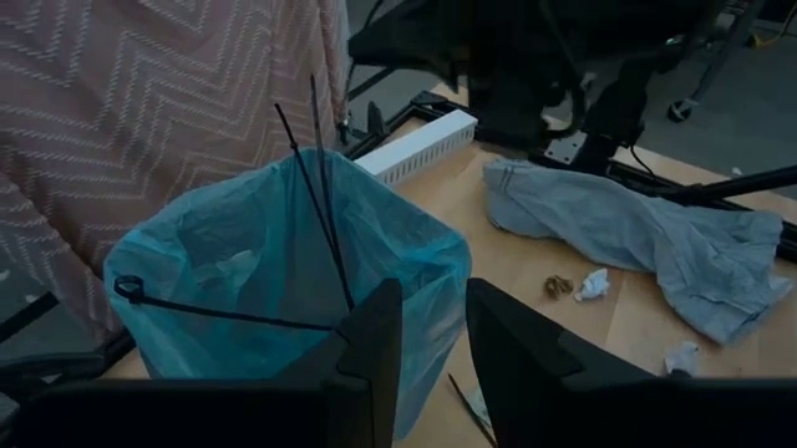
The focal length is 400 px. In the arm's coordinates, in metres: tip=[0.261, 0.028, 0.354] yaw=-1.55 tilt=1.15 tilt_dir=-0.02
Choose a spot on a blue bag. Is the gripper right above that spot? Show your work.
Blue bag: at (228, 254)
Going straight down, the gripper lands: below the picture
Error right in the picture ~ -0.138 m
Error up in the picture ~ 0.158 m
Picture right, in the arm's axes = (cos(yaw), sin(yaw)) = (cos(-1.55), sin(-1.55)) = (0.021, -1.000)
Picture up, in the arm's axes = (-sin(yaw), cos(yaw)) = (1.000, 0.021)
Move = error right * picture right + error up * picture up = -0.138 * (0.021, -1.000) + 0.158 * (1.000, 0.021) = (0.155, 0.141) m
Goal = tip + move = (0.261, 0.028) + (0.155, 0.141) = (0.416, 0.169) m
Length of the move = sqrt(0.155**2 + 0.141**2) = 0.210 m
Lined up (within 0.02 m)? 0.210 >= 0.02, so no
